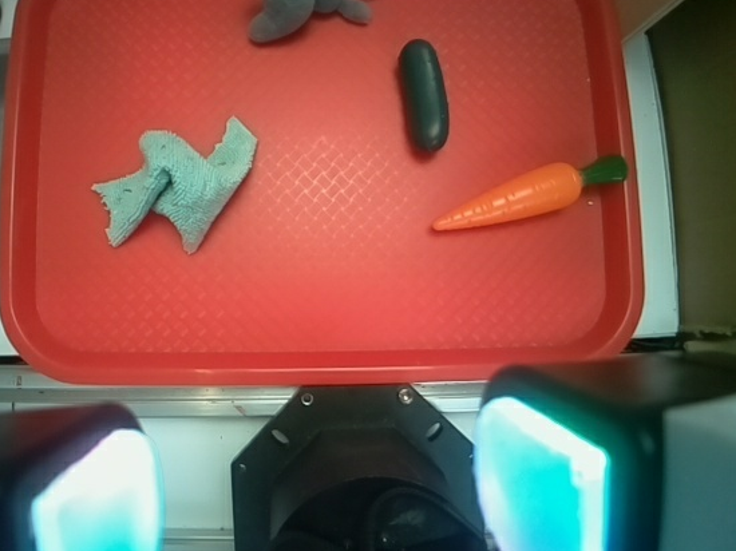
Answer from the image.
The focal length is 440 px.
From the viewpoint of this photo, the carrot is 26.6 centimetres away.
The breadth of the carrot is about 2.6 centimetres.
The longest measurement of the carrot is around 13.1 centimetres.
